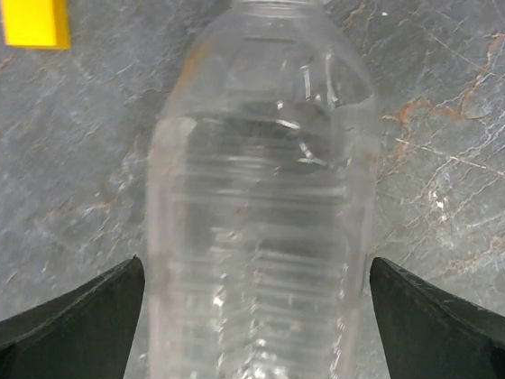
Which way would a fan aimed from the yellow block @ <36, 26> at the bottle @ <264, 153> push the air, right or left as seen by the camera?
Right.
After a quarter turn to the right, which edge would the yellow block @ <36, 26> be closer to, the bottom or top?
Top.
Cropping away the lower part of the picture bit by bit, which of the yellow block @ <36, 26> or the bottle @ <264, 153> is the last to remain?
The yellow block.
